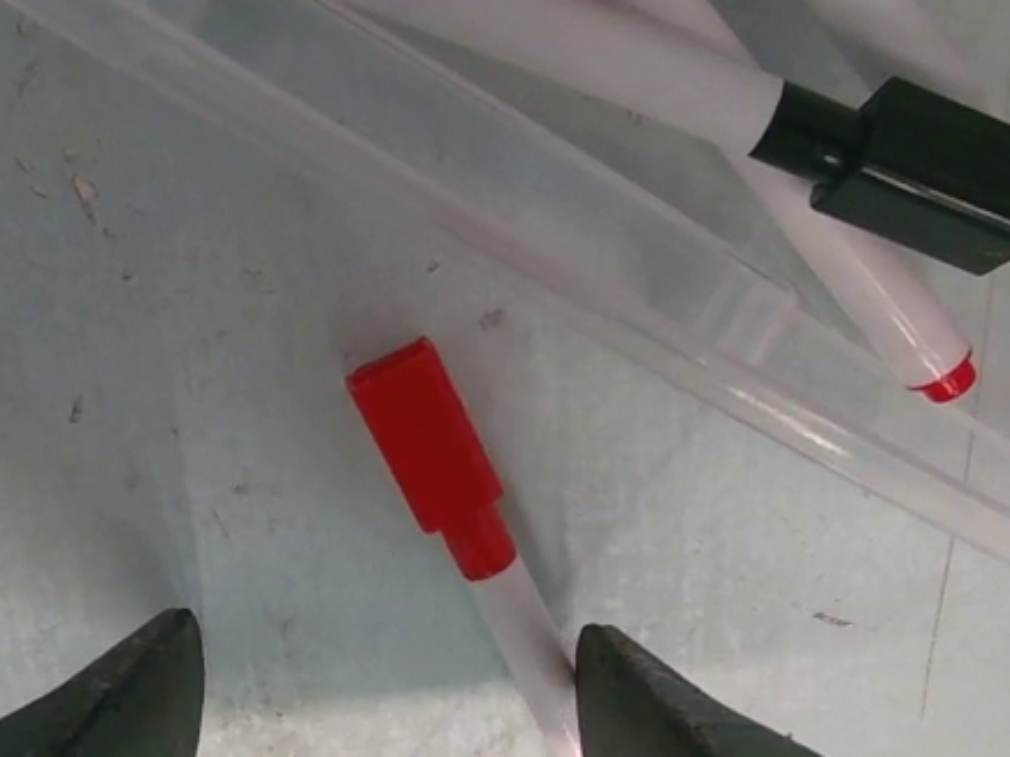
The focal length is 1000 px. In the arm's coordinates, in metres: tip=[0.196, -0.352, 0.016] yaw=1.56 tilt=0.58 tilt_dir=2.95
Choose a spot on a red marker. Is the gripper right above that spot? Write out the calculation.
Red marker: pixel (405, 393)
Going straight down, the gripper lands at: (377, 628)
Gap right in the image ≈ 0.004 m
Gap up in the image ≈ 0.039 m
Image right, in the arm's axes = (cos(yaw), sin(yaw)) = (cos(1.56), sin(1.56)) = (0.011, 1.000)
Image up, in the arm's axes = (-sin(yaw), cos(yaw)) = (-1.000, 0.011)
Move = gap right × image right + gap up × image up = 0.004 × (0.011, 1.000) + 0.039 × (-1.000, 0.011) = (-0.039, 0.004) m
Target = tip + move = (0.196, -0.352) + (-0.039, 0.004) = (0.157, -0.348) m
Distance to move = √((-0.039)² + 0.004²) = 0.039 m
Lined up (within 0.02 m)? 0.039 ≥ 0.02, so no
